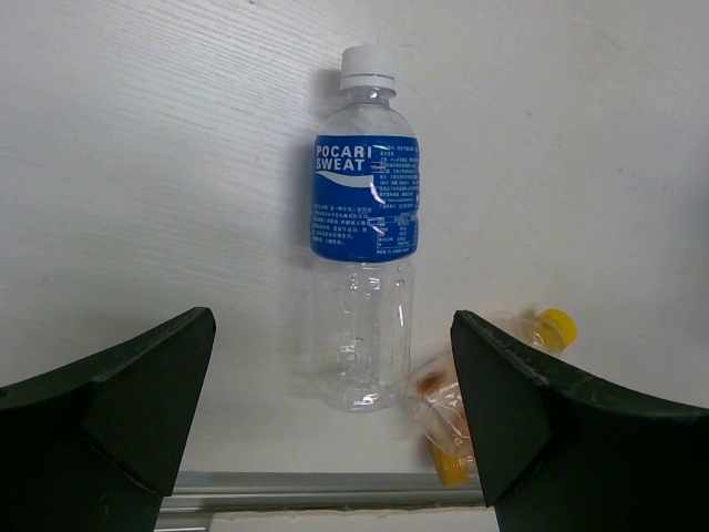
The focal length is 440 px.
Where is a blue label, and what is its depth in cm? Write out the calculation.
Position in the image: (366, 187)
Endpoints: (363, 260), (367, 136)
Span in pixels = √((367 − 363)² + (260 − 136)²) = 124 px
Real span ≈ 6.4 cm
Distance = focal length × real span / span in pixels = 440 × 6.4 / 124 = 22.7 cm
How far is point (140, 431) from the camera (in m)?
0.099
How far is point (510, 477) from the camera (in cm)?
9.7
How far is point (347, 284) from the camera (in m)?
0.249
